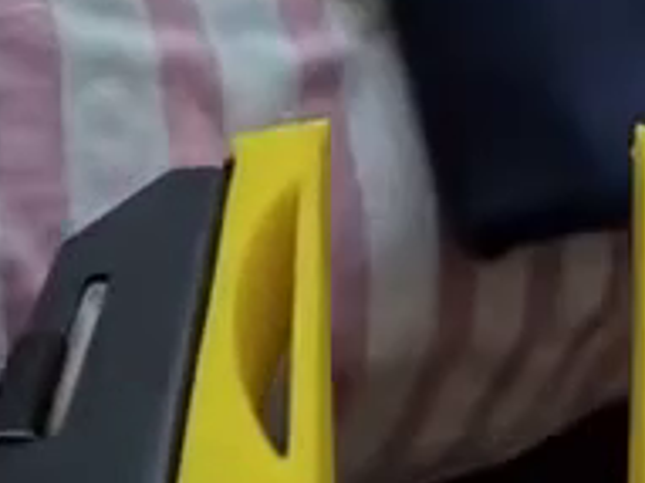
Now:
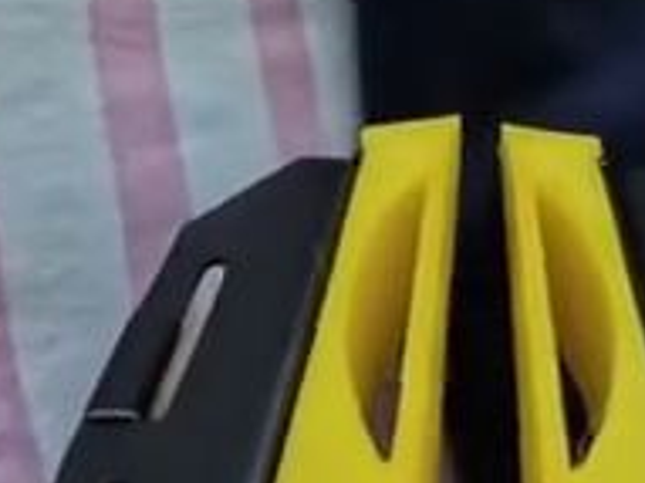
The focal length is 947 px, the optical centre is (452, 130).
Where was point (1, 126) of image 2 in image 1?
out of view
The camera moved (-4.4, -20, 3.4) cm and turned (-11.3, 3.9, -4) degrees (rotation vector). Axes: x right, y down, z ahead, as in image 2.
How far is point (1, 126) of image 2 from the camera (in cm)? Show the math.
Match in image 1: out of view, so can't triangulate
Depth ~ 15.1 cm
